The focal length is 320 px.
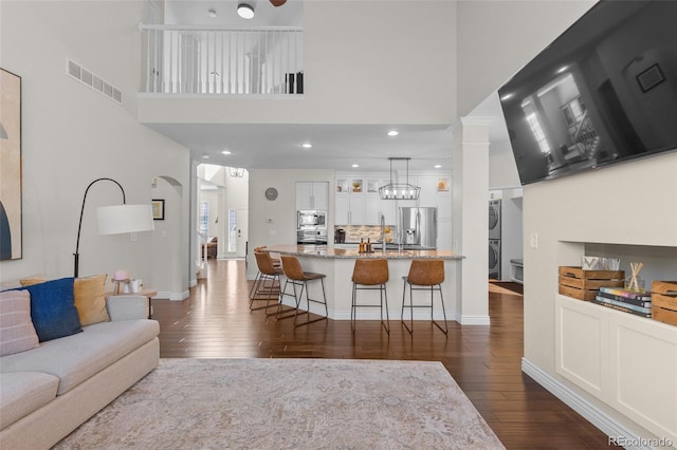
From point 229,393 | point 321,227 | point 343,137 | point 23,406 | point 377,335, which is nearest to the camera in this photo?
point 23,406

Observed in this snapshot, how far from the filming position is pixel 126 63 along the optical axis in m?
4.14

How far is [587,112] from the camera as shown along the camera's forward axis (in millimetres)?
1974

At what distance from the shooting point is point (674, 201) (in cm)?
159

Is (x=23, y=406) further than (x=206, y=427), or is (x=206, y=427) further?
(x=206, y=427)

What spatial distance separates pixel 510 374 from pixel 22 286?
3.96 metres

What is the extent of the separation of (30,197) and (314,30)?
371cm

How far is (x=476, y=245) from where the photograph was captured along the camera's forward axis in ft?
14.1

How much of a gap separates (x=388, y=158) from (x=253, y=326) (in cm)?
421

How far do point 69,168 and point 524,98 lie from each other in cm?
426

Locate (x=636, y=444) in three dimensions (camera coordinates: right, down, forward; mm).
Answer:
(1661, 1224, 1795)

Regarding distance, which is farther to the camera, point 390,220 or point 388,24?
point 390,220

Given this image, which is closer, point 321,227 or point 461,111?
point 461,111

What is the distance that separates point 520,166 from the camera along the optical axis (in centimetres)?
278

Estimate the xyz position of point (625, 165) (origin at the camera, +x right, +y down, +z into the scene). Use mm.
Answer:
(1663, -346, 1863)

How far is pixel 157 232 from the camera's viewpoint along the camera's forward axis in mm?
5734

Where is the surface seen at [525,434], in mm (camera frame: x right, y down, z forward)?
(1165, 1310, 2008)

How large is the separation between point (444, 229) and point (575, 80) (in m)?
6.16

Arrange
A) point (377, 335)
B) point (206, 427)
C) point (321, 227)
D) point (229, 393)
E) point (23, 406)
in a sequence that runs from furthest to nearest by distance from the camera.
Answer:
point (321, 227) > point (377, 335) > point (229, 393) > point (206, 427) > point (23, 406)

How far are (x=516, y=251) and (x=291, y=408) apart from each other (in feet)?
22.1

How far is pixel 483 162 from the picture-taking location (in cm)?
426

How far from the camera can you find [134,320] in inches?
108

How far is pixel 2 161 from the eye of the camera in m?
2.56
